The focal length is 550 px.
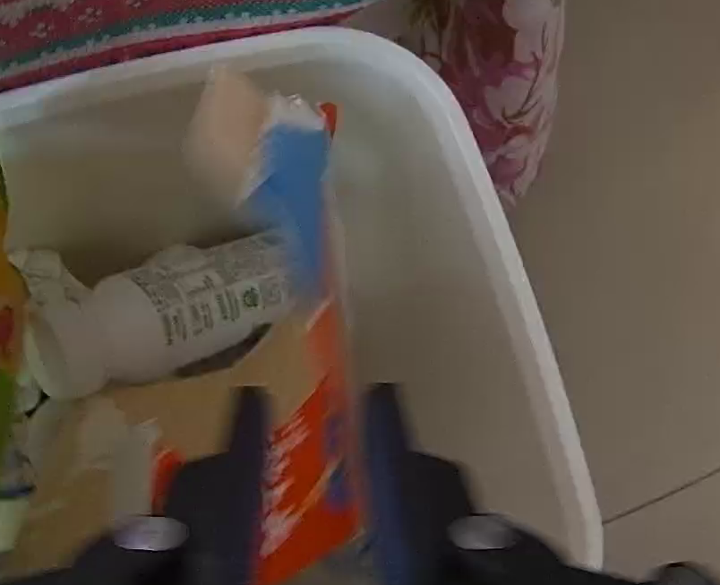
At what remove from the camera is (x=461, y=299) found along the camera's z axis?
21.5cm

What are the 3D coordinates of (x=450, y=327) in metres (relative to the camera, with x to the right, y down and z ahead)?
(0.033, 0.013, 0.224)

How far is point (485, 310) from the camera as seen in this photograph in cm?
20.6

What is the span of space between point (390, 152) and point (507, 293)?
6.8cm

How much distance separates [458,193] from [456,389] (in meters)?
0.076

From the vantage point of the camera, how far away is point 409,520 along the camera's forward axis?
0.081 metres

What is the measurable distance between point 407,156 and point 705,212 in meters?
0.501

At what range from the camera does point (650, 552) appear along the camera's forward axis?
1.619 ft

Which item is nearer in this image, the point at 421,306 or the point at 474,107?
the point at 421,306

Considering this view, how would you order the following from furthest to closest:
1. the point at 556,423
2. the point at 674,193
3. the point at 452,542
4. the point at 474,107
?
the point at 674,193
the point at 474,107
the point at 556,423
the point at 452,542

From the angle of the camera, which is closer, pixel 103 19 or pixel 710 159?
pixel 103 19

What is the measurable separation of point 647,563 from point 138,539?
1.840 ft

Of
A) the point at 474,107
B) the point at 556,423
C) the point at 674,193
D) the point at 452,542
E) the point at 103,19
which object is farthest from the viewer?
the point at 674,193

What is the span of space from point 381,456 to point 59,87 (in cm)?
14.6

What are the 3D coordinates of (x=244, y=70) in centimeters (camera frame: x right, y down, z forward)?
(-3.7, -7.2, 18.8)

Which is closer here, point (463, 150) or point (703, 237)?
point (463, 150)

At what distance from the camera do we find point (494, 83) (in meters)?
0.281

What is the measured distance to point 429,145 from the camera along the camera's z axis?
206mm

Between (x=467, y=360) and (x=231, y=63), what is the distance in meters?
0.132

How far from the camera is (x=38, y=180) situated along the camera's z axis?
0.192 metres

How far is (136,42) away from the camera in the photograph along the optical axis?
162mm

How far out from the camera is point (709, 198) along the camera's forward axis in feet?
1.896

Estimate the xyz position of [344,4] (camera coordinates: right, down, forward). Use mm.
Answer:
(-4, -88, 175)
